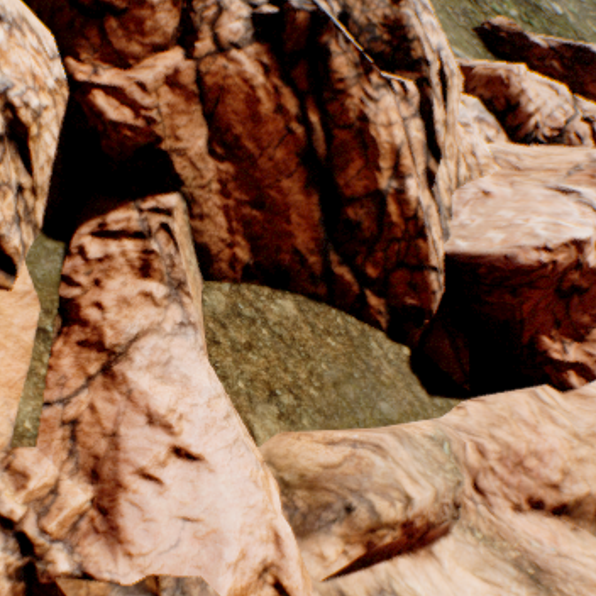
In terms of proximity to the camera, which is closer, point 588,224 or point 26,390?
point 26,390

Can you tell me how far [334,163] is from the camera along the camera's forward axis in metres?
18.5

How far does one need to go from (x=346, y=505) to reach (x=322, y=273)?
28.1ft

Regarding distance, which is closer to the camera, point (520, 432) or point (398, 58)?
point (520, 432)

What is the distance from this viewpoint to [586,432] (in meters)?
19.3

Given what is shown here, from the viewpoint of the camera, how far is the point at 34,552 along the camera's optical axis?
31.0 feet

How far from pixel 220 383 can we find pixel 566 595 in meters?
10.6

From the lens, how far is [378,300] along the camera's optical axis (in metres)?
19.6

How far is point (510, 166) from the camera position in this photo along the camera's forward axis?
2789 cm

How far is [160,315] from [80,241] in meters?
3.52

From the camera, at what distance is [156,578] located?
9.47 metres

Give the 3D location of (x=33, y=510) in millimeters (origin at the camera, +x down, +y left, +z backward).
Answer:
(4406, 5490, -10047)

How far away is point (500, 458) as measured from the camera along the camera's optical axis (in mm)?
17911

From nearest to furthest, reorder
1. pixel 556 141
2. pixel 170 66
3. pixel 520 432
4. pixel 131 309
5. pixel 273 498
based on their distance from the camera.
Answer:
pixel 273 498 < pixel 131 309 < pixel 170 66 < pixel 520 432 < pixel 556 141

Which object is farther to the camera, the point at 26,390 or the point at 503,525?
the point at 503,525

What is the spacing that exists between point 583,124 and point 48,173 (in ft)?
101

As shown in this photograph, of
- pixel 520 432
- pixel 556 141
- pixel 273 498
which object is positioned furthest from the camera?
pixel 556 141

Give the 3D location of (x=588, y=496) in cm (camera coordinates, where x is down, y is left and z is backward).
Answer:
(621, -866, -1785)

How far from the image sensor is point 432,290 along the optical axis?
20193 mm

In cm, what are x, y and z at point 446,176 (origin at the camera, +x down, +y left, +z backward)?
(-453, -547, -2330)

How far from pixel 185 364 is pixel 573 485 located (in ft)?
41.6

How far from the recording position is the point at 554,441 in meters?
18.6

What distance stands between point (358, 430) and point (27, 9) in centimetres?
1571
